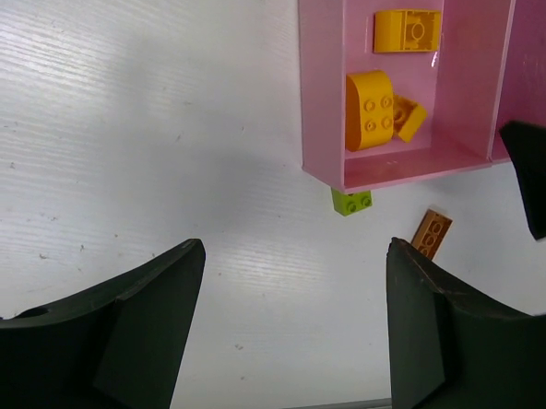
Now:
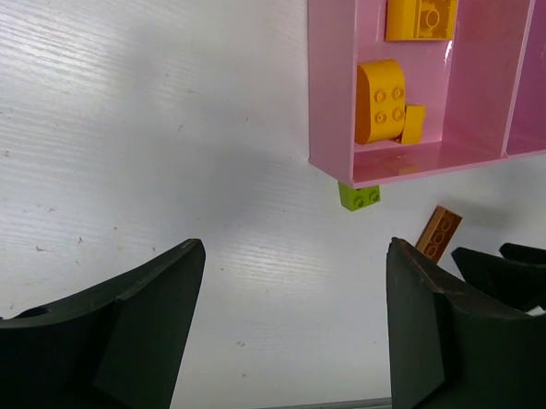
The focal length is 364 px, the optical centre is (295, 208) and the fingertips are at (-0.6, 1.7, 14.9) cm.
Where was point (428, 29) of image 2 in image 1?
[414, 41]
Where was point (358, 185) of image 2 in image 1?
[350, 191]
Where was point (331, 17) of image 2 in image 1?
[320, 31]
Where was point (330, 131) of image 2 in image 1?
[322, 139]
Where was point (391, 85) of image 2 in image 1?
[380, 94]
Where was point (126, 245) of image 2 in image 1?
[127, 252]
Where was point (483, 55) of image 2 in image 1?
[467, 65]
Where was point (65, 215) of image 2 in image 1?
[67, 223]
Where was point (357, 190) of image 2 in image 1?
[349, 195]
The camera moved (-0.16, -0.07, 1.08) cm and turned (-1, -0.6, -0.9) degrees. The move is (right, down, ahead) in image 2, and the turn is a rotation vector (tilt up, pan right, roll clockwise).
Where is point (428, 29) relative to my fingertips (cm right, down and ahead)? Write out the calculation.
Match in image 1: (414, 41)
Lens distortion: small
With the camera's turn undone = (414, 41) rotated by (1, 0.6, 0.9) degrees = (422, 35)
Parallax in x = 422 - 428 = -6 px, too small to triangulate
Estimated depth ≈ 28.9 cm
Right of the camera ≈ 10.7 cm
Down from the camera ≈ -14.5 cm
From the fingertips = (right, down, depth) - fingertips = (10.7, -14.5, 28.9) - (-0.6, 1.7, 14.9) = (11.3, -16.2, 14.0) cm
Would closing now pinch that exact spot? no
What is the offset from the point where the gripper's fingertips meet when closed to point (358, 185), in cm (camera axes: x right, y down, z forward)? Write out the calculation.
Match in image 1: (350, 191)
Lens distortion: small
With the camera's turn undone = (350, 191) rotated by (1, 0.6, 0.9) degrees = (354, 185)
Parallax in x = 354 - 358 = -4 px, too small to triangulate
Estimated depth ≈ 25.1 cm
Right of the camera = (x - centre x) * depth / focal length = (358 - 295) * 25.1 / 364 = 4.3 cm
Down from the camera = (y - centre y) * depth / focal length = (185 - 208) * 25.1 / 364 = -1.6 cm
From the fingertips = (right, down, depth) - fingertips = (4.3, -1.6, 25.1) - (-0.6, 1.7, 14.9) = (4.9, -3.3, 10.2) cm
Would closing now pinch that exact spot? no
